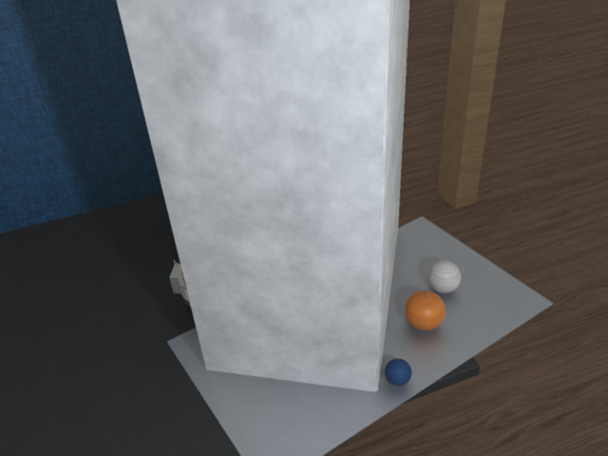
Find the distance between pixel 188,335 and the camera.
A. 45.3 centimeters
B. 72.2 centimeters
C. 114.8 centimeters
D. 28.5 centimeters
C
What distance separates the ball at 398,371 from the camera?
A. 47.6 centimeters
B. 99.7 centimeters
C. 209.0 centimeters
B
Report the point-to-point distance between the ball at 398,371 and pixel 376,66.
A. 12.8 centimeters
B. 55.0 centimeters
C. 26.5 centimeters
B
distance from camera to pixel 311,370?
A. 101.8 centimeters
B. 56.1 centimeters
A
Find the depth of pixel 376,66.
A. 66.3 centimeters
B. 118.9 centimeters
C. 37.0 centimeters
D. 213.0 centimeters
A
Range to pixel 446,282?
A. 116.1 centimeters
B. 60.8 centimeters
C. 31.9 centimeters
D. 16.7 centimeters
A
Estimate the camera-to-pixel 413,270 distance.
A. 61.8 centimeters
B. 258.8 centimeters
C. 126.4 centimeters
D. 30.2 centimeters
C
